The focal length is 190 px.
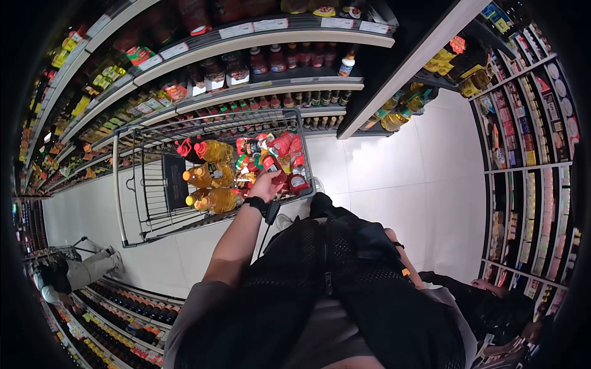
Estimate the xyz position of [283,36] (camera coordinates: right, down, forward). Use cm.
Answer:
(-4.4, -42.7, 41.8)

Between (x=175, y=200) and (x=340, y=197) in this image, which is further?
(x=340, y=197)

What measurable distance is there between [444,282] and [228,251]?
1.821 metres

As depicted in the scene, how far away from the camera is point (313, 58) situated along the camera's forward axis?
2.225 feet

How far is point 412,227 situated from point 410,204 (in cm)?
22.0

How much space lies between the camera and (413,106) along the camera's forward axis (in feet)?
2.747

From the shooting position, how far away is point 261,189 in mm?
559

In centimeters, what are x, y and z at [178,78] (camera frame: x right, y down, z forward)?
(-63.1, -56.4, 72.5)

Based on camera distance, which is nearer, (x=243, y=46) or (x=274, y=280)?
(x=274, y=280)

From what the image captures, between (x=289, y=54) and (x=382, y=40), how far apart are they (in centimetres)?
37.2

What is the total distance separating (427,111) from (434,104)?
17.0cm

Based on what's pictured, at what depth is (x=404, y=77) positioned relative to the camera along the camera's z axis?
1.820ft

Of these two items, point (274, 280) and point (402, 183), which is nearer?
point (274, 280)

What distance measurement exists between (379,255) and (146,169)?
890 millimetres

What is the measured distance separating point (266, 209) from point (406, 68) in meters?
0.674

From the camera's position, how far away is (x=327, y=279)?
0.810 ft

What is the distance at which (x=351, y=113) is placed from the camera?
3.488 feet

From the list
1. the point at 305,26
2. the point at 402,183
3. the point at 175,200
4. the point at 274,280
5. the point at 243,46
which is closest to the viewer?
the point at 274,280

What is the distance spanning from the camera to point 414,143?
1578mm

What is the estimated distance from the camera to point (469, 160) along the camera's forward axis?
140.6cm

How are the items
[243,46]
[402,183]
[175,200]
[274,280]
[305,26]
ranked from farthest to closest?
[402,183] → [175,200] → [243,46] → [305,26] → [274,280]

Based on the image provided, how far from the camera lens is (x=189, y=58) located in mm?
429

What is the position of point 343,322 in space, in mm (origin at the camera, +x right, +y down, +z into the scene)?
(52, 159, 173)
